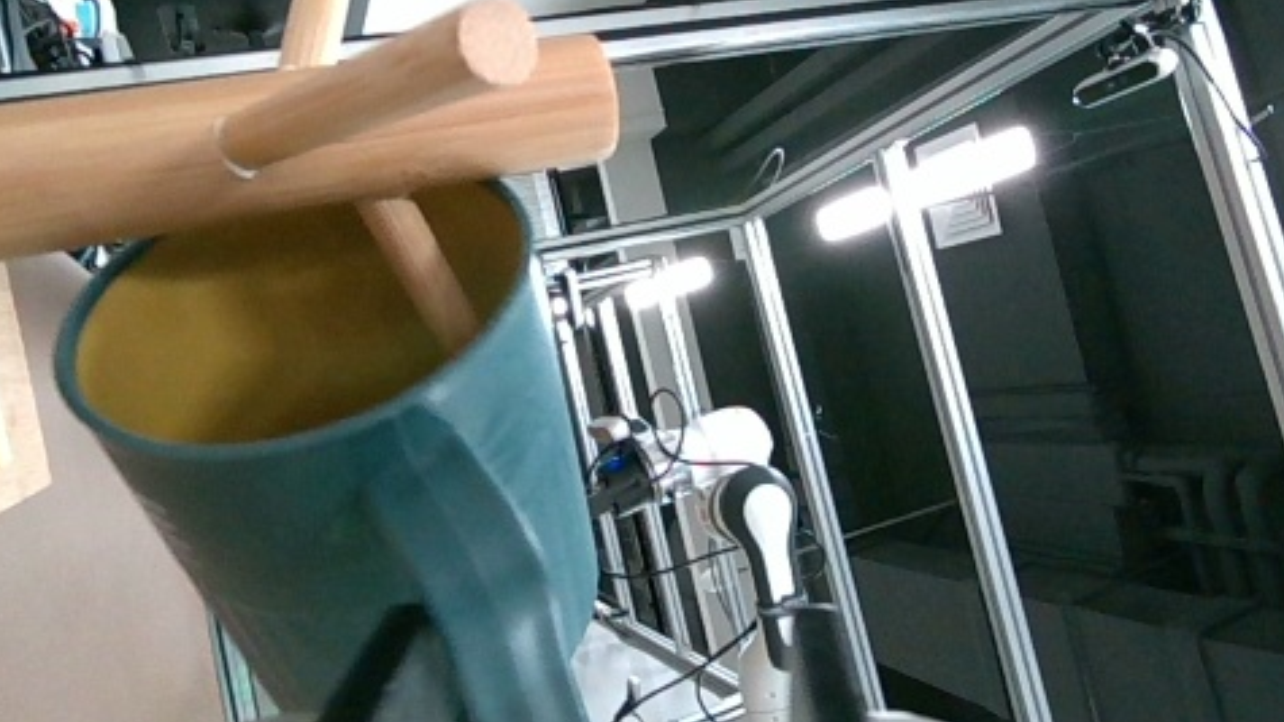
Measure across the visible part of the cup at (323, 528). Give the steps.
Real size ≈ 6.2 cm
Edge pixels: (178, 557), (576, 478)
Size in the image = √((576 − 178)² + (557 − 478)²) = 406 px
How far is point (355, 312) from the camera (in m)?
0.20
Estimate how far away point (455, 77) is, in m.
0.11
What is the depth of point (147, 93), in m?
0.17
